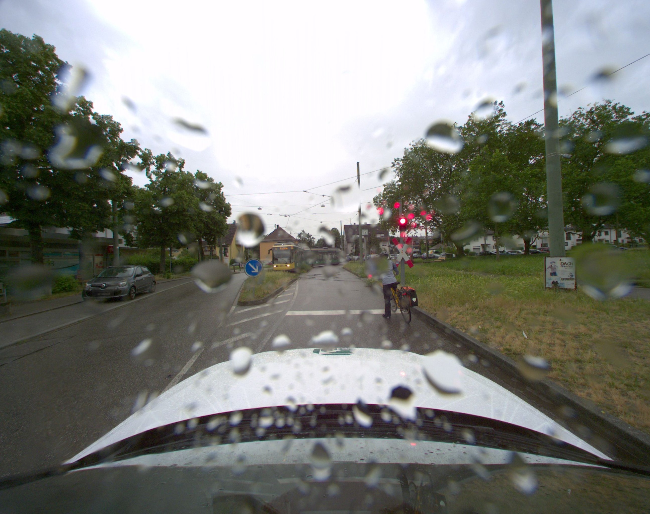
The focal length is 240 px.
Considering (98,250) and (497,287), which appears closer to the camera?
(497,287)

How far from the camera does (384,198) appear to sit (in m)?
9.70

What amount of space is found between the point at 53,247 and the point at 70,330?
62.4 ft

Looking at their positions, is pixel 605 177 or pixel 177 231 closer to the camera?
pixel 177 231

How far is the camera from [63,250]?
63.1 ft

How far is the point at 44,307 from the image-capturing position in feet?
30.6

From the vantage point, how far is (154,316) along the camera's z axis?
7399mm

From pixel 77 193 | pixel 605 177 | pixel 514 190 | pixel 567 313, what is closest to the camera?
pixel 567 313

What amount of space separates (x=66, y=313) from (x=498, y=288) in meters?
13.8

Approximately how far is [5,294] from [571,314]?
1987cm

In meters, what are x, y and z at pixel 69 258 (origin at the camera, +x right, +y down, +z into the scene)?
(-21.20, 0.26, 19.84)

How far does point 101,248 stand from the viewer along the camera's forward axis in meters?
22.5

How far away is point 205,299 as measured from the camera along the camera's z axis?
8204 millimetres

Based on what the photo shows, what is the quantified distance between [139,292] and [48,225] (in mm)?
7717

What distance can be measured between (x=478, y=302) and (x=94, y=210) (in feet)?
66.9

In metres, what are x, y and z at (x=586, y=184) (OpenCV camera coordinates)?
(34.04, -9.23, 32.20)

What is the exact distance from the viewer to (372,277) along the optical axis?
12211 millimetres

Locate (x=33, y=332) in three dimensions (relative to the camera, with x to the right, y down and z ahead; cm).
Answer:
(-753, 192, 618)

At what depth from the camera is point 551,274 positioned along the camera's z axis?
6.87 m

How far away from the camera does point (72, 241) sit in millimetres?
18932

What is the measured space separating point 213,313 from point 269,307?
2178 millimetres

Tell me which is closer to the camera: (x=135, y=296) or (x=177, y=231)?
(x=135, y=296)

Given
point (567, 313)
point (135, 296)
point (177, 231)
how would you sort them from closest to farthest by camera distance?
point (567, 313) → point (135, 296) → point (177, 231)
